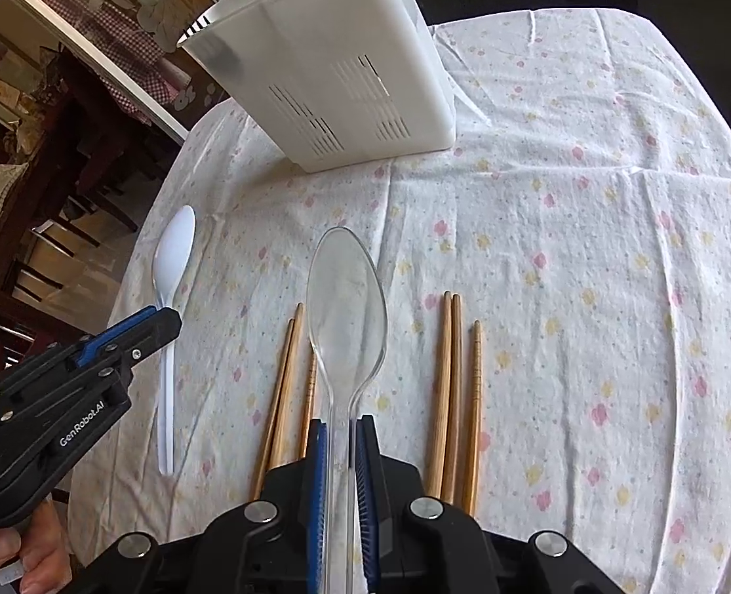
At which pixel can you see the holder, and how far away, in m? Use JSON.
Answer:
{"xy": [332, 67], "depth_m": 0.221}

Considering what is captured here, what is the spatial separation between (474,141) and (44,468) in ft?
1.016

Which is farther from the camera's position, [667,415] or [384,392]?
[384,392]

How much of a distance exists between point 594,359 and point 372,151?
0.210 meters

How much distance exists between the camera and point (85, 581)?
0.154 ft

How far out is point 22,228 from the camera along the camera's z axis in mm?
1263

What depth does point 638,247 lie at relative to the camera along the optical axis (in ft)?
0.625

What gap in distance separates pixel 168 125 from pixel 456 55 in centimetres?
99.9

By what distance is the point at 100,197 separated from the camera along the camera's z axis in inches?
68.08

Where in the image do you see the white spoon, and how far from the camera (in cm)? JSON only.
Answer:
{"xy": [174, 257], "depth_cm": 21.0}

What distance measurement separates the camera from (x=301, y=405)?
0.773ft

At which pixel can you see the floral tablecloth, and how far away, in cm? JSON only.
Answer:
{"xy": [633, 297], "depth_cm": 18.1}

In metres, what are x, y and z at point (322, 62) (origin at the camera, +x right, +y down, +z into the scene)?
(-0.023, -0.145, 0.218)

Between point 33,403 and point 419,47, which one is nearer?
point 33,403

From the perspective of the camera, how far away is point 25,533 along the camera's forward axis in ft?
0.370

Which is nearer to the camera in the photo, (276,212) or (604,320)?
(604,320)

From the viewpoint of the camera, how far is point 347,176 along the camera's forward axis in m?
0.306

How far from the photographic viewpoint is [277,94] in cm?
24.7

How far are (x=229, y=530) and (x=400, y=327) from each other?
173mm

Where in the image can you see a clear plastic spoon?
[346, 303]

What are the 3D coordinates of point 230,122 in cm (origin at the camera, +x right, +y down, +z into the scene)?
(-16.2, -22.0, 45.0)
